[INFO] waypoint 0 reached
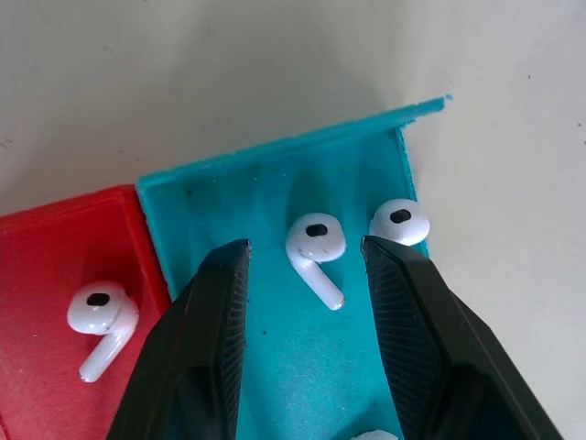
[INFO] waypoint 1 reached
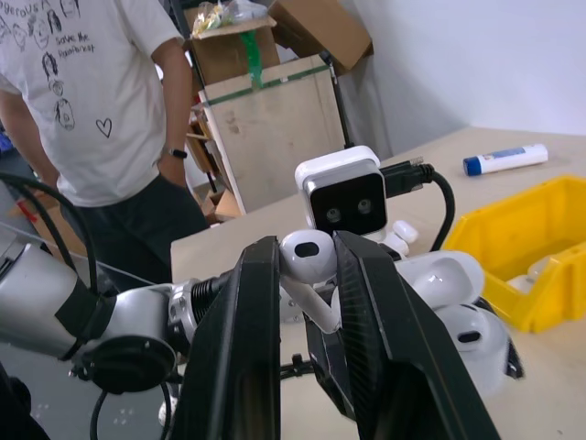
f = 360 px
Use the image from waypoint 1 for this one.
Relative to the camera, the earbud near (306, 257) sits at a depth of 98mm.
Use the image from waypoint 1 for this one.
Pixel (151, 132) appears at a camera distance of 905mm.
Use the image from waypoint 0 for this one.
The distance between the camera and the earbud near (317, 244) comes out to 105mm.
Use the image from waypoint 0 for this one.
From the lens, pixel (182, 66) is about 108mm away.
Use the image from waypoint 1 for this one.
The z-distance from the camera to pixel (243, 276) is 73mm.
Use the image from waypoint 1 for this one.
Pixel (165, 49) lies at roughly 871mm from the camera.
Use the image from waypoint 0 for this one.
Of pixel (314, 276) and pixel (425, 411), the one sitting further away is pixel (314, 276).
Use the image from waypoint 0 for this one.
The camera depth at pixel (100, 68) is 106mm.
